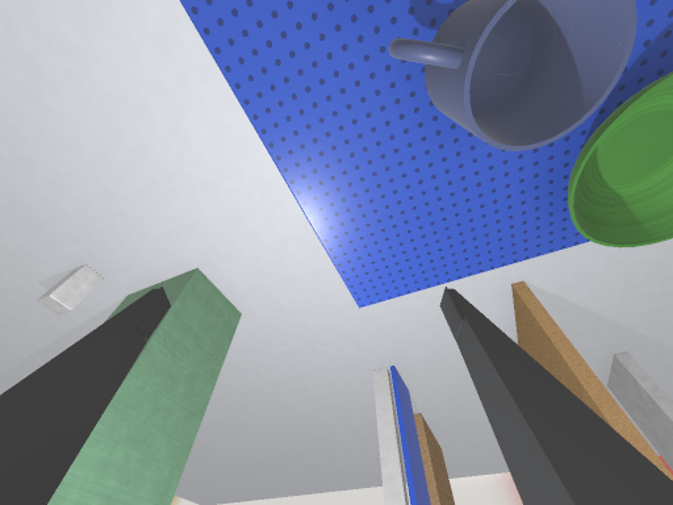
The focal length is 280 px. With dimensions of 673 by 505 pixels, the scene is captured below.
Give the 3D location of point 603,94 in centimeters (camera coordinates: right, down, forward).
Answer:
(14.5, -8.6, 15.2)

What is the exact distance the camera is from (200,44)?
934 mm

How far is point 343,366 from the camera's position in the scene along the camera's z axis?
2055mm

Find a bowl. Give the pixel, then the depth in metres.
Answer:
(627, 172), 0.263 metres

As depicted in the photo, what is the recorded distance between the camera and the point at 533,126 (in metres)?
0.184

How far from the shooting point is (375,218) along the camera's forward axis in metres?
0.302

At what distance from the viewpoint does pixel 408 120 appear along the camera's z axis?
0.243 m

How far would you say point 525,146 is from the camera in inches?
6.64

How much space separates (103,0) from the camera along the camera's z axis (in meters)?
0.873

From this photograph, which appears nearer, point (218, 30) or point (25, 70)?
point (218, 30)

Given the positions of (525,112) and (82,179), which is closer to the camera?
(525,112)

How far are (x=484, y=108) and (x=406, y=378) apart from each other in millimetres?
2224

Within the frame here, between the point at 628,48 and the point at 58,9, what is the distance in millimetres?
1435

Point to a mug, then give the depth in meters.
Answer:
[525,66], 0.215 meters

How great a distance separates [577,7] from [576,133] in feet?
0.409

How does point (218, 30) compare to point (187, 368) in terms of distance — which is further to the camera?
point (187, 368)

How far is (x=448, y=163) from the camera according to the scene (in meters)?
0.265

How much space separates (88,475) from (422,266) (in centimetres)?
116.9

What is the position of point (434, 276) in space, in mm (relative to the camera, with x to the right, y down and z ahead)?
(122, 30, 349)
